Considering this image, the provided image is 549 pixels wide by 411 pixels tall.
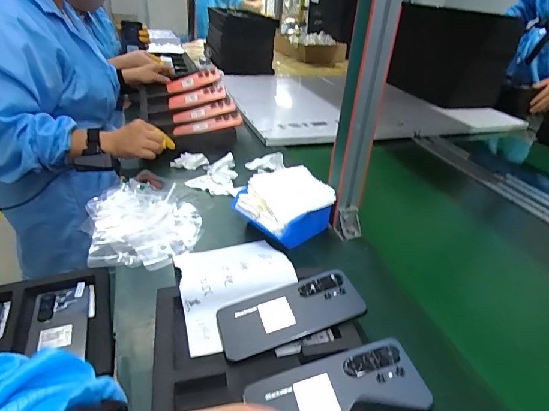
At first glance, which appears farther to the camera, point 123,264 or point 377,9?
point 123,264

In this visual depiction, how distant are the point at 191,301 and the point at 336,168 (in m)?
0.31

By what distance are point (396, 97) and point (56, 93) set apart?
108.1 centimetres

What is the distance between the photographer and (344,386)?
1.182 feet

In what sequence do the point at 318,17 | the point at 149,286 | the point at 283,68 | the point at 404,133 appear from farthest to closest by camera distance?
the point at 318,17 → the point at 283,68 → the point at 404,133 → the point at 149,286

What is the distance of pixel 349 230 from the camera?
644mm

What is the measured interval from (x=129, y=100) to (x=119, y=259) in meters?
0.87

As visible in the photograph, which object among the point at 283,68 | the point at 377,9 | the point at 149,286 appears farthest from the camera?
the point at 283,68

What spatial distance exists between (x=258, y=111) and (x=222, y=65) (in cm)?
39.4

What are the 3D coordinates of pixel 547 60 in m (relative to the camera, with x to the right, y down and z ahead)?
(1.185, -0.628, 1.576)

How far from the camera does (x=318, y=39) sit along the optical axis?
2012 mm

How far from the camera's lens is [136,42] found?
153.3 centimetres

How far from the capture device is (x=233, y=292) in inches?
18.48

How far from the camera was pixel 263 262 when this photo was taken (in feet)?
1.66

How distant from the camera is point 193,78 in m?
1.18

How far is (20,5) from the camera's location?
2.493ft

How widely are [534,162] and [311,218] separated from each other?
104.3 centimetres

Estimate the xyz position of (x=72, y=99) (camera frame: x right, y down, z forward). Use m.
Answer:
(-0.450, -0.237, 0.841)

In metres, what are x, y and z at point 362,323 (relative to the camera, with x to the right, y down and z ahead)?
(0.115, 0.155, 0.482)

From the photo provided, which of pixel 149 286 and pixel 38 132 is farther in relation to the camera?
pixel 38 132

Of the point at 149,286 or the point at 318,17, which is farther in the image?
the point at 318,17

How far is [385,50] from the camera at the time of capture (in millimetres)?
510

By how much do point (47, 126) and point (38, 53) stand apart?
0.15 meters
